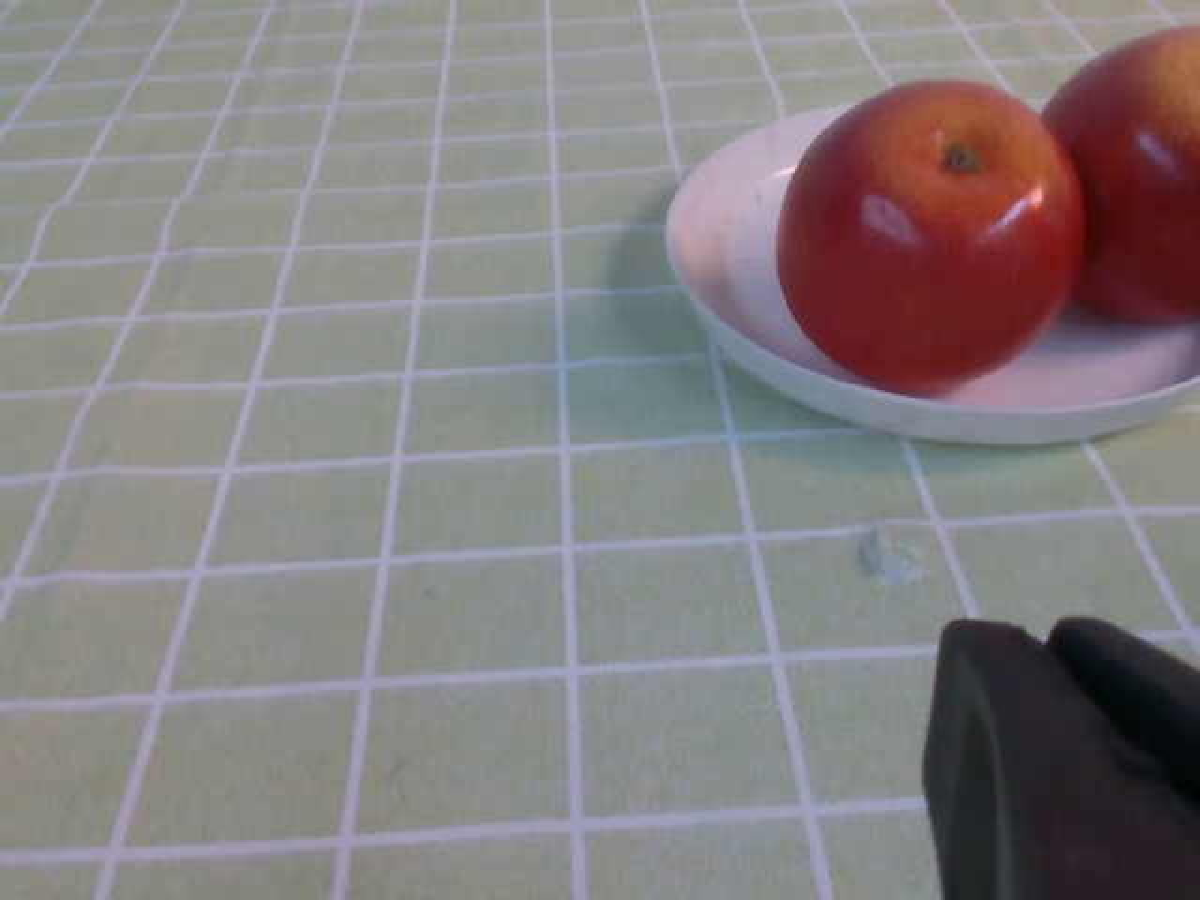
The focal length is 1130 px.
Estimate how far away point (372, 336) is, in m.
0.371
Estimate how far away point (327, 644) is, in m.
0.277
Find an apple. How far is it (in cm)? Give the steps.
Pixel: (930, 235)
Endpoints: (840, 115), (1017, 351)
Apparent size = sqrt((1017 - 840)^2 + (351 - 115)^2) = 295 px
Real size ≈ 7.8 cm
Depth = focal length * real size / apparent size = 1130 * 7.8 / 295 = 29.9 cm
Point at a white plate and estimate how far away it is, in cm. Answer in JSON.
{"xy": [1101, 375], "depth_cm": 33.2}
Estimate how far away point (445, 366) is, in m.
0.357
